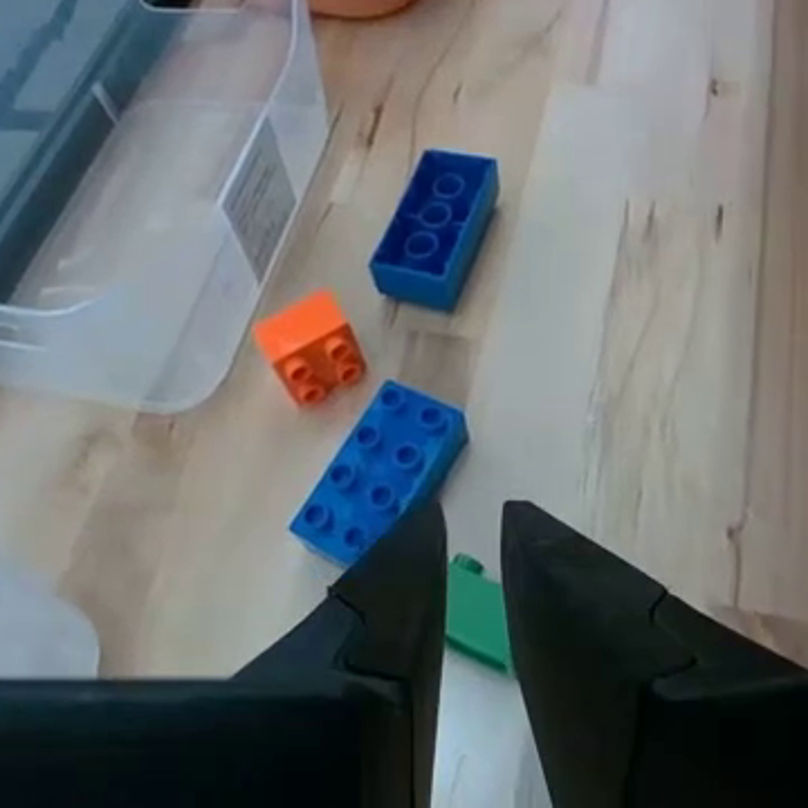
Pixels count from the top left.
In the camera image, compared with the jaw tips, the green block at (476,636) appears lower.
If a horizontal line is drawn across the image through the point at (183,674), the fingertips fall above it.
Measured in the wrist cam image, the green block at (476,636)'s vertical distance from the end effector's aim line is 7 cm down.
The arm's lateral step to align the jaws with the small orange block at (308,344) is 4 cm to the left.
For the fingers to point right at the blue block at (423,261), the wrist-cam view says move up.
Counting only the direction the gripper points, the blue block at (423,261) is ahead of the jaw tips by 19 cm.
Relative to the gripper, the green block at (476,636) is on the right.
